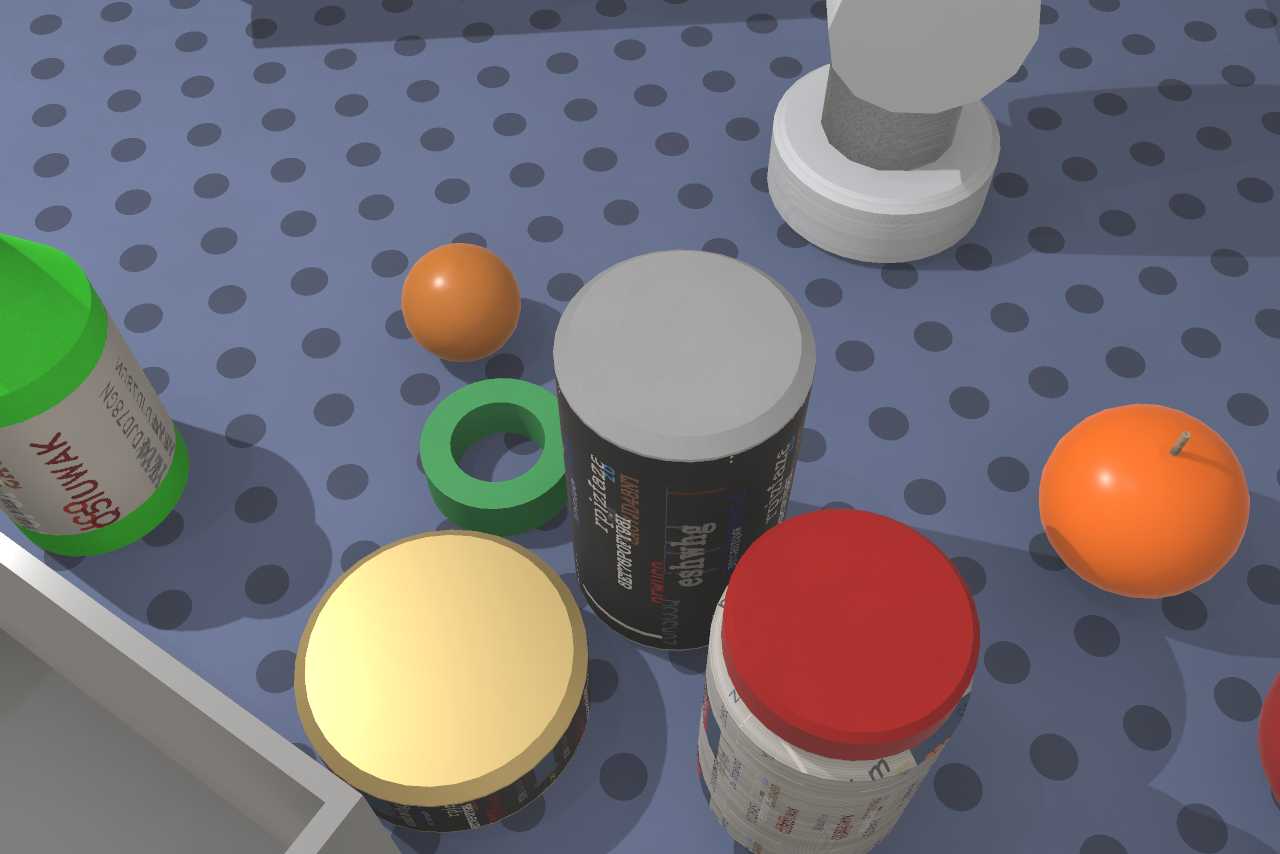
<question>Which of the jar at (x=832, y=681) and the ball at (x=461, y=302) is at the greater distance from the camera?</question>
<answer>the ball</answer>
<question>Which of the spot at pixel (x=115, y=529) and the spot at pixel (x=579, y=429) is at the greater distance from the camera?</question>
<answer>the spot at pixel (x=115, y=529)</answer>
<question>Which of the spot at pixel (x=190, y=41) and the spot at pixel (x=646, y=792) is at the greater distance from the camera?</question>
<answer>the spot at pixel (x=190, y=41)</answer>
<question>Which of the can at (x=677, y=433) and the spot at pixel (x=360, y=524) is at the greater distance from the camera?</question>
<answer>the spot at pixel (x=360, y=524)</answer>
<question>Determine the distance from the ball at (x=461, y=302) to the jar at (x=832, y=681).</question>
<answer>8.1 inches</answer>
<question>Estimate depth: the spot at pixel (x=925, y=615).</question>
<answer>10.7 inches</answer>
